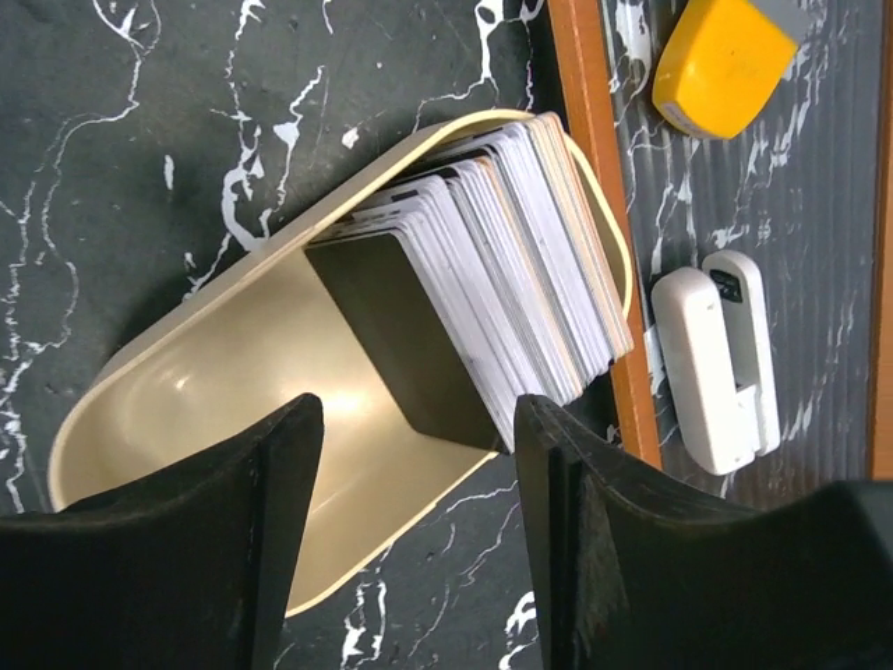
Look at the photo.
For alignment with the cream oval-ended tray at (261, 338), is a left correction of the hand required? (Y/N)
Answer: Y
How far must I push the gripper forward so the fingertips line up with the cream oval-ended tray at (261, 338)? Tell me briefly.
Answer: 43mm.
